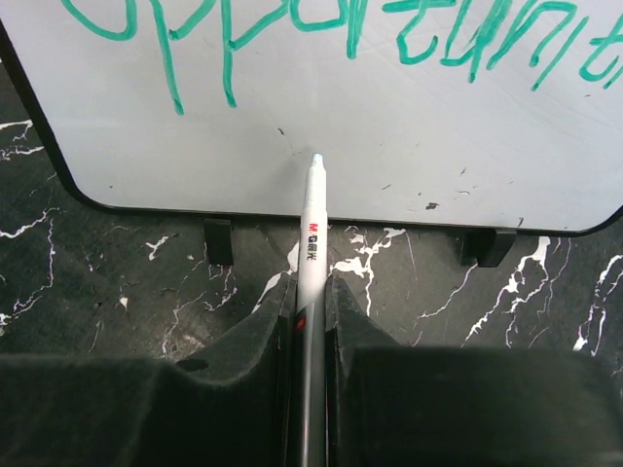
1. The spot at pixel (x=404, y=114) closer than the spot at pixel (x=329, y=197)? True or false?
True
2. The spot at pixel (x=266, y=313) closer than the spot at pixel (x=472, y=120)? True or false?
True
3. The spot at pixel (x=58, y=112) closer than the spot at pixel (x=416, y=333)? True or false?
True
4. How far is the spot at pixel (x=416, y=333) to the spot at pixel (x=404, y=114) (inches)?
I'd say 5.6 inches.
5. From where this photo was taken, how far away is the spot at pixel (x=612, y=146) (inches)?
Estimated at 7.6 inches.
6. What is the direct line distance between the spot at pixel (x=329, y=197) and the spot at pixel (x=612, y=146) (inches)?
My estimate is 5.5 inches.
